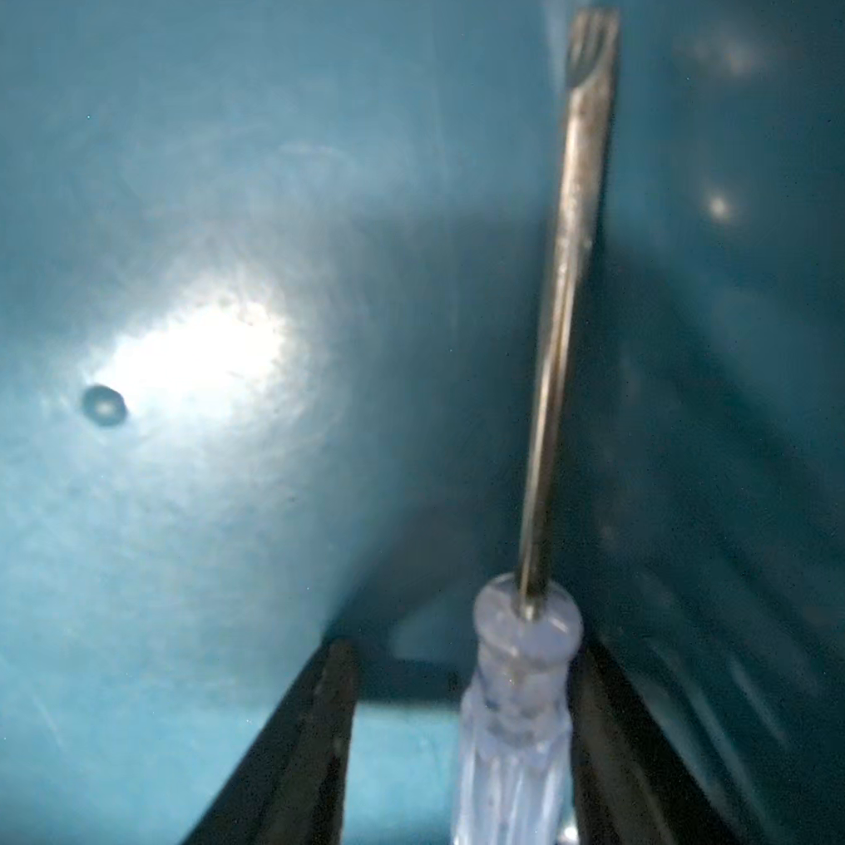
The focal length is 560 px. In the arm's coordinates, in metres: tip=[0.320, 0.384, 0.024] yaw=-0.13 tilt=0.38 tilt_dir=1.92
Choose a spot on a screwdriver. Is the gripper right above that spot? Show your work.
Screwdriver: at (510, 759)
Going straight down, the gripper lands at: (467, 672)
Gap right in the image ≈ 0.008 m
Gap up in the image ≈ -0.008 m
Image right, in the arm's axes = (cos(yaw), sin(yaw)) = (cos(-0.13), sin(-0.13)) = (0.992, -0.130)
Image up, in the arm's axes = (-sin(yaw), cos(yaw)) = (0.130, 0.992)
Move = gap right * image right + gap up * image up = 0.008 * (0.992, -0.130) + (-0.008) * (0.130, 0.992) = (0.007, -0.009) m
Target = tip + move = (0.320, 0.384) + (0.007, -0.009) = (0.327, 0.375) m
Length of the move = sqrt(0.007^2 + (-0.009)^2) = 0.011 m
Lined up (within 0.02 m)? 0.011 < 0.02, so yes
